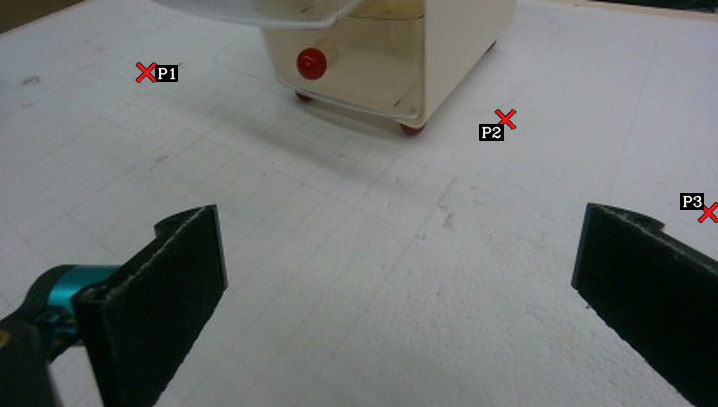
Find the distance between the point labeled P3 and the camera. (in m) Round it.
Looks like 0.18 metres.
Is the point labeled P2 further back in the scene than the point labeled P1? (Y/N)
N
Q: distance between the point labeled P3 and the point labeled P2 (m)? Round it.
Close to 0.11 metres.
